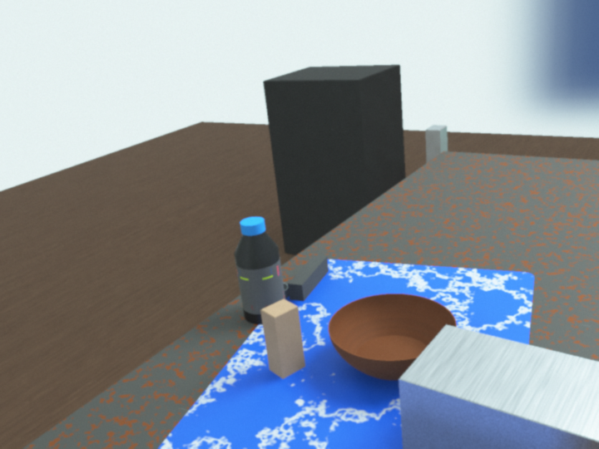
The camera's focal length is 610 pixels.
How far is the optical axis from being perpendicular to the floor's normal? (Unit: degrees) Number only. 21
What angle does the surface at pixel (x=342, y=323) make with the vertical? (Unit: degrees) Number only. 25
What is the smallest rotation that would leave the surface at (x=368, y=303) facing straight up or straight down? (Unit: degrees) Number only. 76
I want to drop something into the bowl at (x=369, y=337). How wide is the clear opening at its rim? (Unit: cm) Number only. 13.5
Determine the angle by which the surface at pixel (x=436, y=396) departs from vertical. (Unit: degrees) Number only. 1
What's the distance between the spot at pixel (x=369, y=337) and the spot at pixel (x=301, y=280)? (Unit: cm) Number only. 15.1
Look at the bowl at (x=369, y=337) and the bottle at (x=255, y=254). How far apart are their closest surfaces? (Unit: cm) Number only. 10.2
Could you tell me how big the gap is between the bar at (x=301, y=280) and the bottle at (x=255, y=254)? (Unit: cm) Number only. 1.6
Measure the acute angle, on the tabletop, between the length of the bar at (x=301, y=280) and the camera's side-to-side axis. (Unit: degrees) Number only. 66
